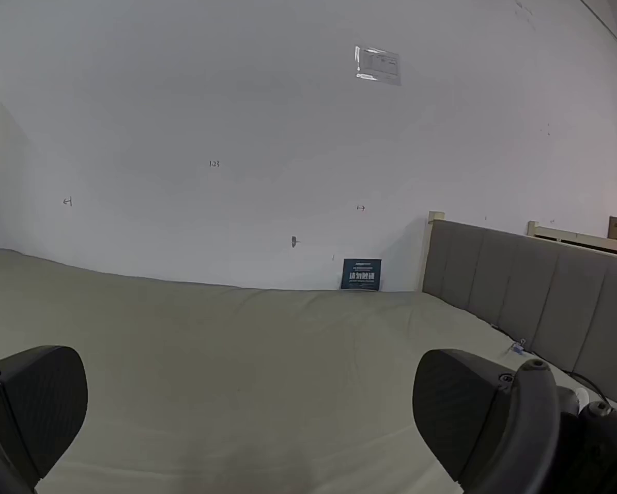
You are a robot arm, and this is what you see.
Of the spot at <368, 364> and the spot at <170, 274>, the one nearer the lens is the spot at <368, 364>.
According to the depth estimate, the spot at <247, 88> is one hundred one centimetres from the camera.
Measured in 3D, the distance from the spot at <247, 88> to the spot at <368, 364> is one hundred three centimetres.
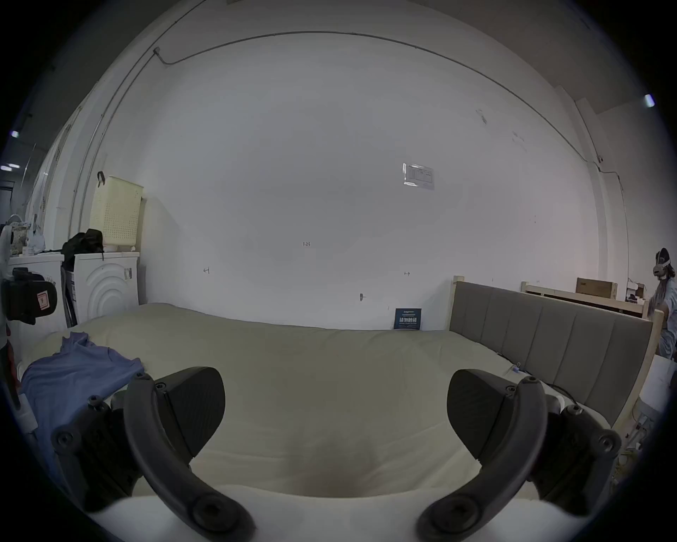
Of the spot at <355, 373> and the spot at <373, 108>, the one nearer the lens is the spot at <355, 373>.
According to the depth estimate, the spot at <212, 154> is one hundred three centimetres from the camera.
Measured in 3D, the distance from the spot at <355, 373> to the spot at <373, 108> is one hundred fifty-seven centimetres.
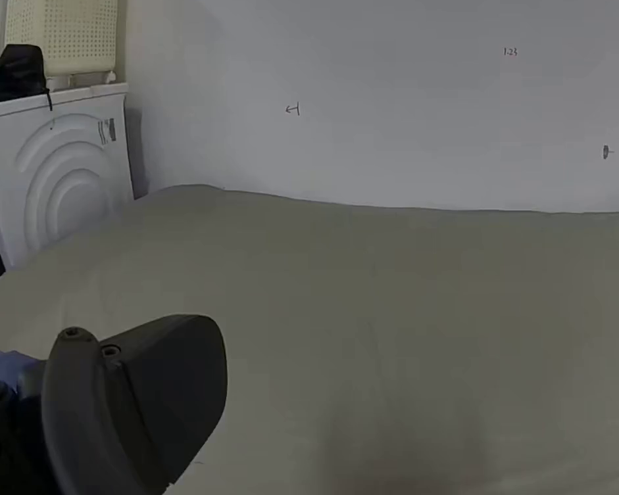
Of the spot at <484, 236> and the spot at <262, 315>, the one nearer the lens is the spot at <262, 315>.
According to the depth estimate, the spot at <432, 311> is fifty-nine centimetres from the camera.
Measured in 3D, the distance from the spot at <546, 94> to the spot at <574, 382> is eighty-three centimetres.
